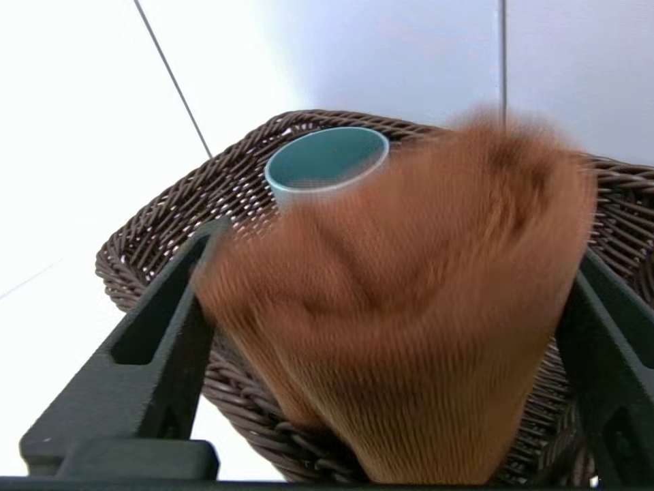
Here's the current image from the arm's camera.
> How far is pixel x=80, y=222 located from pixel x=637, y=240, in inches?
20 inches
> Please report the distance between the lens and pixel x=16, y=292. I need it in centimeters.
Somewhere near 48 centimeters.
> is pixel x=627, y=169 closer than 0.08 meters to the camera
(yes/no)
No
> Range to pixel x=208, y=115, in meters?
0.51 meters or so.
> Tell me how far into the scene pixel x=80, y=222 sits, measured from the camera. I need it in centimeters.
Maybe 50 centimeters.
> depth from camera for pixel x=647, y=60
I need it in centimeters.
I'd estimate 18 centimeters.
